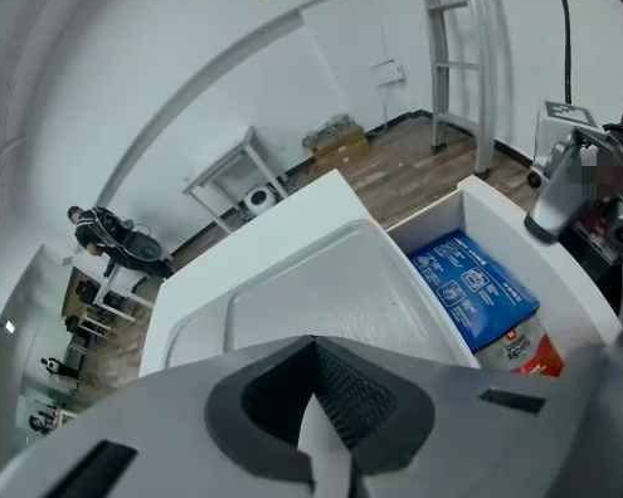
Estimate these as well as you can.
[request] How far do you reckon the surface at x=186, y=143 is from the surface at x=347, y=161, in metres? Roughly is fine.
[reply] Roughly 1.7 m
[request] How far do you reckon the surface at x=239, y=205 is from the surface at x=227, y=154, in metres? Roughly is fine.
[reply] Roughly 1.0 m
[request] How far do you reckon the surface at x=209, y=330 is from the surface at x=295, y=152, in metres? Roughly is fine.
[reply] Roughly 2.2 m
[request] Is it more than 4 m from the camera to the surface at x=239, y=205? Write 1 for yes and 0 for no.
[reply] 0
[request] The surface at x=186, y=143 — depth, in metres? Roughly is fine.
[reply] Roughly 1.7 m
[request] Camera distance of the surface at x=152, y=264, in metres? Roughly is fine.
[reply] Roughly 1.9 m
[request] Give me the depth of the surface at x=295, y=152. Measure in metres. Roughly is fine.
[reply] Roughly 2.0 m
